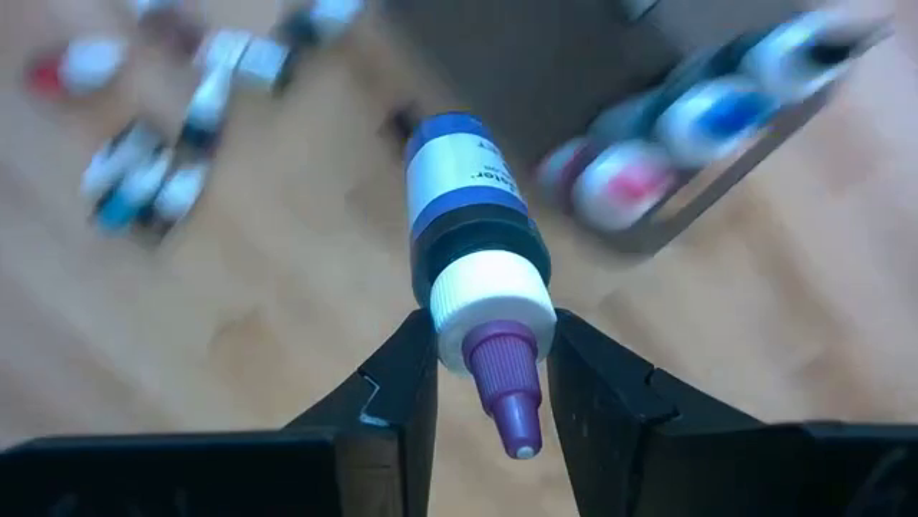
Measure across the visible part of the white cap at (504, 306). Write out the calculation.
Real size ≈ 2.4 cm
Edge pixels: (433, 319), (549, 298)
Apparent size = √((549 − 433)² + (319 − 298)²) = 118 px
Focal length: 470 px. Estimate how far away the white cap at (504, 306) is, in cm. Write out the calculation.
Depth = focal length × real size ÷ apparent size = 470 × 2.4 ÷ 118 = 9.6 cm
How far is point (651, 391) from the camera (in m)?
0.067
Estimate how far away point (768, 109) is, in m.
0.184
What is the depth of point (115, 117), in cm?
26.5
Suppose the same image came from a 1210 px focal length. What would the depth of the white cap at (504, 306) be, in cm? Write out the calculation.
Depth = focal length × real size ÷ apparent size = 1210 × 2.4 ÷ 118 = 24.6 cm
